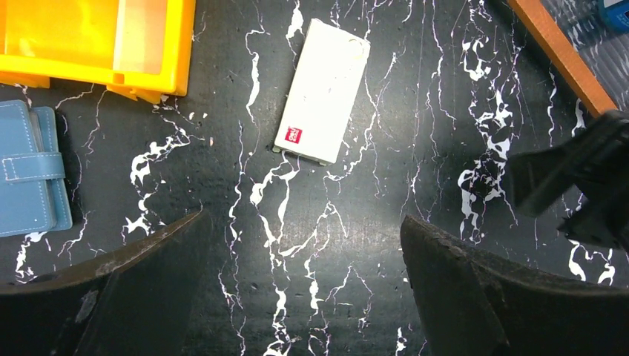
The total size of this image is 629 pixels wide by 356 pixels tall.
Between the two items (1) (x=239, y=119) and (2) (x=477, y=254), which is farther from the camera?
(1) (x=239, y=119)

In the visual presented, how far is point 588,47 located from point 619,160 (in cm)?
20.4

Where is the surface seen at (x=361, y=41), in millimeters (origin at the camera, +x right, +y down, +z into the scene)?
(45, -120, 273)

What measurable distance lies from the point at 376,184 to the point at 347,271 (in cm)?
9.2

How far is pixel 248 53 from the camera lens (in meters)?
0.29

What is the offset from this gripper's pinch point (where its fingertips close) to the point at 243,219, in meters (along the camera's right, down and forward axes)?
(-0.059, 0.018, 0.155)

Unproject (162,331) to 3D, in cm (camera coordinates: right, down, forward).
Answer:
(-4.7, 4.9, 10.3)

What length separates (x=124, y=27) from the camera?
27.1 centimetres

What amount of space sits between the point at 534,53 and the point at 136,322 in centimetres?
41.7

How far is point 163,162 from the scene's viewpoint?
0.947 feet

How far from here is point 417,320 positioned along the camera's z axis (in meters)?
0.34

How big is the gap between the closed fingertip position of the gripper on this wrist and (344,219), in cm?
17.5

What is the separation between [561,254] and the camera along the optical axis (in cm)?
36.3

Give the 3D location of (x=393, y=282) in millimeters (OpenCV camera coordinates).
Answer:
(88, 105, 334)

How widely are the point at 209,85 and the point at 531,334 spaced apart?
28.8 centimetres

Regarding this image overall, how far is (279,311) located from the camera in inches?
12.50

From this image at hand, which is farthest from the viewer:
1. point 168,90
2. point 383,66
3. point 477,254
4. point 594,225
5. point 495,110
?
point 495,110

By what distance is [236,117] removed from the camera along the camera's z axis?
0.968 ft

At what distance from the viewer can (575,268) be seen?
14.47 inches

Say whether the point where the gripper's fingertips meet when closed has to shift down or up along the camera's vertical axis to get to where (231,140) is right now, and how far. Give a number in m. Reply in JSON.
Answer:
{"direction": "up", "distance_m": 0.055}

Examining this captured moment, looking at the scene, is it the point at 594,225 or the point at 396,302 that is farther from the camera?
the point at 396,302

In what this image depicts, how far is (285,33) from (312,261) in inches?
8.62

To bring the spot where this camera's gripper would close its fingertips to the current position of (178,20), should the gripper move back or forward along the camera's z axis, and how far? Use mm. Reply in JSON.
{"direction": "forward", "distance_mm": 60}

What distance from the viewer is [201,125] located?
29.1cm

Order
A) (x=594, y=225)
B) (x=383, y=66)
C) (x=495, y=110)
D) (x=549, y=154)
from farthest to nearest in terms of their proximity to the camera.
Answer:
(x=495, y=110) > (x=383, y=66) > (x=549, y=154) > (x=594, y=225)

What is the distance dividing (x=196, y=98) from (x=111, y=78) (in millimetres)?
87
